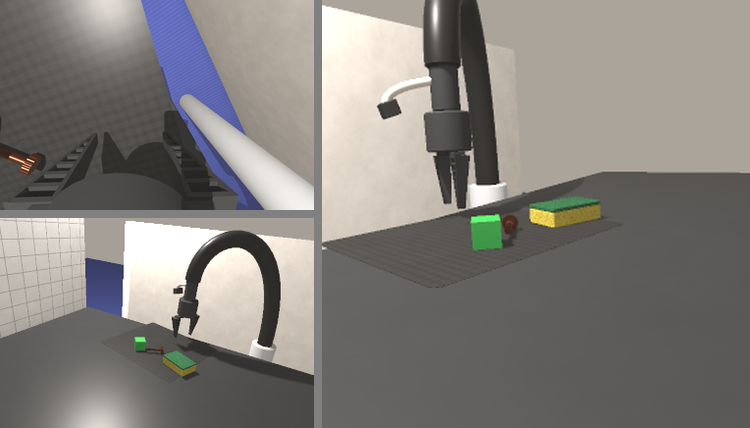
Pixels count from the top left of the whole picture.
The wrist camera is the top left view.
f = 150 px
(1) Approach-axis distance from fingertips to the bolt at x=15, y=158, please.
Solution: Approx. 1.3 centimetres.
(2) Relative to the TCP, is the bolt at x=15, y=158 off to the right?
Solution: no
